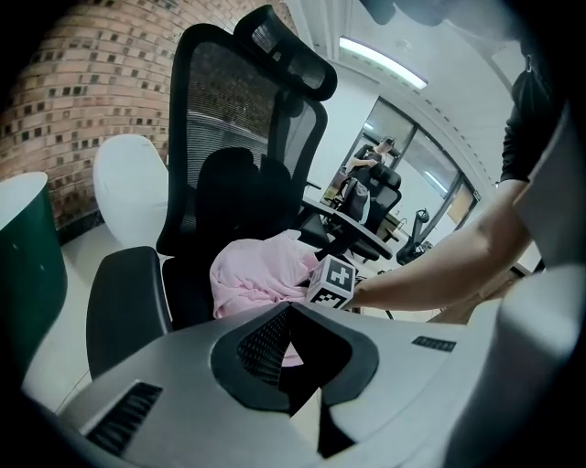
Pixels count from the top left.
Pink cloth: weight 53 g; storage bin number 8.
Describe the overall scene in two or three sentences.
This is a wide-angle view of an indoor, office-like room, with gripper jaws at the bottom and a pink cloth lying on a black mesh-backed chair. A person's arm reaches in from the right, near a cube with a black-and-white pattern. Behind are a brick-patterned wall, a white chair, and another person near glass panels.
Tell me the distance from the camera to the black office chair near (241, 197).
It's roughly 37.2 cm from the lens.
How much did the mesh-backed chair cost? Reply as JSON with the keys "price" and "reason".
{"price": null, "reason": "The photo doesn't show what the chair cost, so I can't tell."}
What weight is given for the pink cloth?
The pink cloth's weight is given as 53 g.
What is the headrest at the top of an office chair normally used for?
It is normally used to support the sitter's head and neck.
